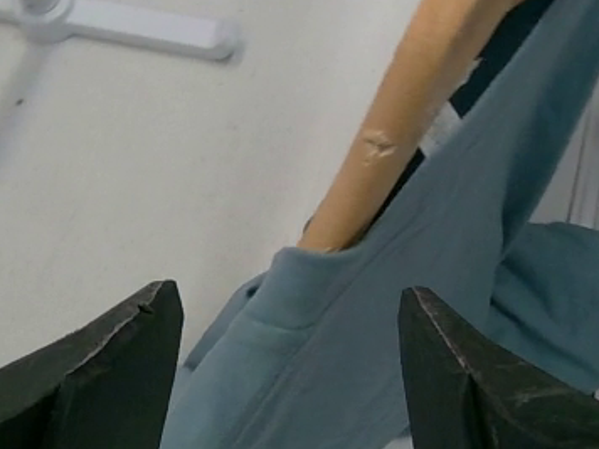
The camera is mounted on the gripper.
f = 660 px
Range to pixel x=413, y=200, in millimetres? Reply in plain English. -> Looking through the camera, pixel x=413, y=200 is about 206 mm away.
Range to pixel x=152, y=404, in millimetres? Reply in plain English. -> Looking through the camera, pixel x=152, y=404 is about 130 mm away.
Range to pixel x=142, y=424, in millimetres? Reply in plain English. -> Looking through the camera, pixel x=142, y=424 is about 123 mm away.
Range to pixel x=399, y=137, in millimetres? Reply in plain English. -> Looking through the camera, pixel x=399, y=137 is about 169 mm away.
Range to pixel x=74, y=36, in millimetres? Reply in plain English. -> Looking through the camera, pixel x=74, y=36 is about 618 mm away.
